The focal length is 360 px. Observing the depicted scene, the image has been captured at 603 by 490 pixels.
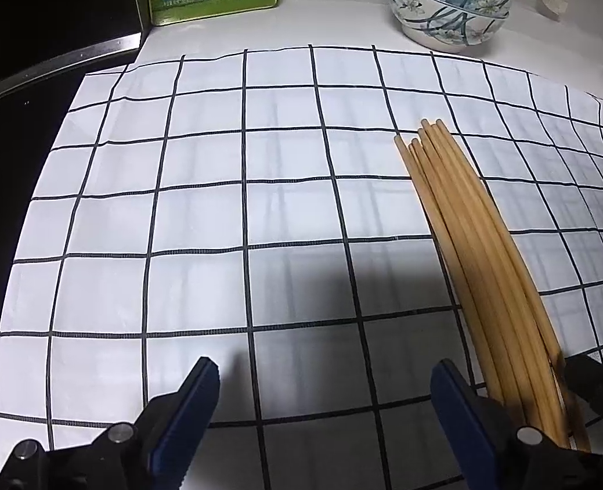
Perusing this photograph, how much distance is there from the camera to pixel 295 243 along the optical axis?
0.17 metres

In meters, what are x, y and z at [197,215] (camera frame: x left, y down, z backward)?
(0.051, -0.015, -0.169)

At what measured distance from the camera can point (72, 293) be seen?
0.461 feet

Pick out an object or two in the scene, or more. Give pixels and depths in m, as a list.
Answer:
- chopsticks (476,253): 0.165 m

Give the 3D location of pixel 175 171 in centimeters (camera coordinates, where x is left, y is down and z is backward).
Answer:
(6.8, -4.0, -18.2)

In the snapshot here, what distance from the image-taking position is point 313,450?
0.394ft

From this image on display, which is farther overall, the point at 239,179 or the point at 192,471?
the point at 239,179

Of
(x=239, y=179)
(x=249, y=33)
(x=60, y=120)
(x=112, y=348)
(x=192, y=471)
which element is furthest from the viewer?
(x=249, y=33)

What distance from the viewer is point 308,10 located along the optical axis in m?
0.30

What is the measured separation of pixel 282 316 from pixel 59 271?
0.11 meters

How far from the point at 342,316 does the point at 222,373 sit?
2.20 inches

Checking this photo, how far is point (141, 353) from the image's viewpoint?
13.4cm

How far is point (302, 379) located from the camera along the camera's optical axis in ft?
0.44

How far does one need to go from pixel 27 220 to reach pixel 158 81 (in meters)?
0.12

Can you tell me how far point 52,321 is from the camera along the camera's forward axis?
0.13 meters

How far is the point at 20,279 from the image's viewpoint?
13.9 centimetres

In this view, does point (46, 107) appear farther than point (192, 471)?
Yes

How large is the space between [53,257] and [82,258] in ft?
0.06
